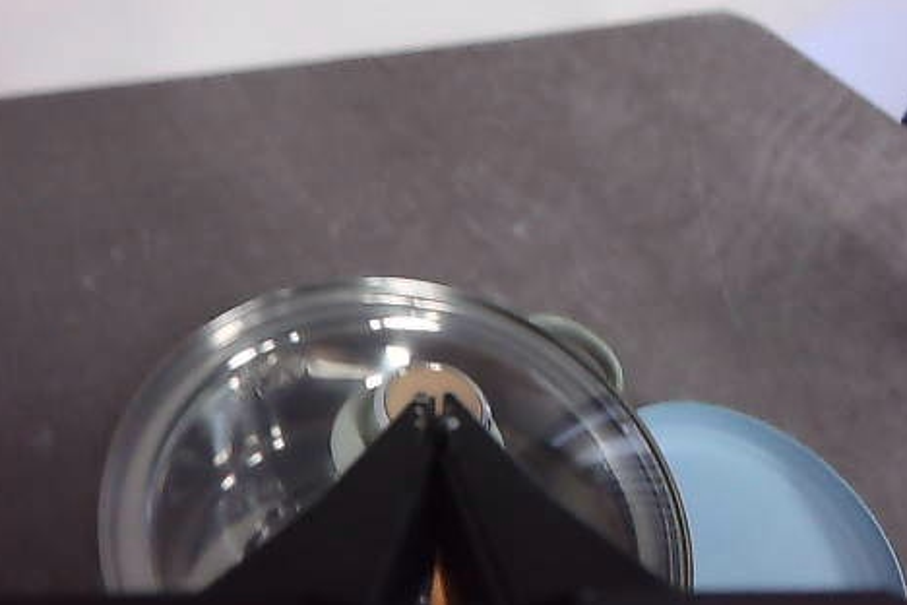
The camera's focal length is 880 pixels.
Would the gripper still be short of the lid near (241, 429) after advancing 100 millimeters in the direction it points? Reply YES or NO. YES
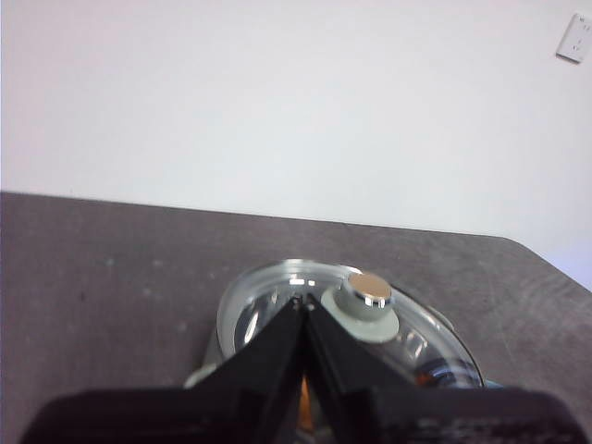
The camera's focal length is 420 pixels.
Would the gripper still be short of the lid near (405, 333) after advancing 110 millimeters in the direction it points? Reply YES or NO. YES
